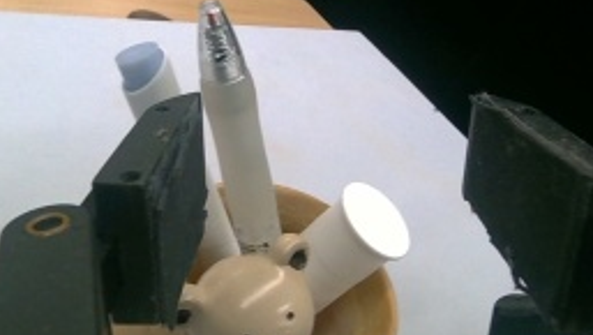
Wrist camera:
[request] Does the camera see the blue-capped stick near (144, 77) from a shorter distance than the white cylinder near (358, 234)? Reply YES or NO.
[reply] YES.
